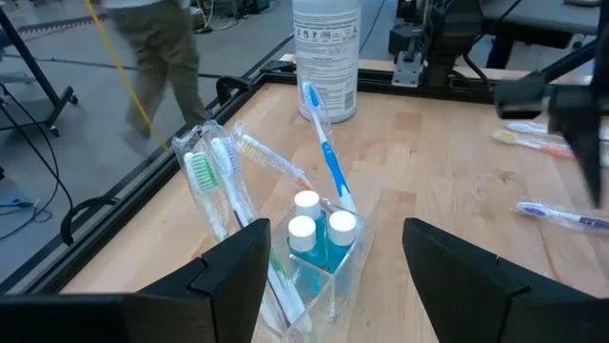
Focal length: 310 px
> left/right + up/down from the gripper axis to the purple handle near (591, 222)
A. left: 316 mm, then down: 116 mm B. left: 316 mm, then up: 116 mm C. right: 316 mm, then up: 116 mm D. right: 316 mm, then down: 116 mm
D.
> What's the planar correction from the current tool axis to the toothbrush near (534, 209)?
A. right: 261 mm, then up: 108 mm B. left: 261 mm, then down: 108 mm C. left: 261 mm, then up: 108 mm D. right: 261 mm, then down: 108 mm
D.
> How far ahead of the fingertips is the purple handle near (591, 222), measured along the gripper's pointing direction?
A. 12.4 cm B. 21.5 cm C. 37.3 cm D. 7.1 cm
B.
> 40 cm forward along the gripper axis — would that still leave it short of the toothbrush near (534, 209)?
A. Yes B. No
B.
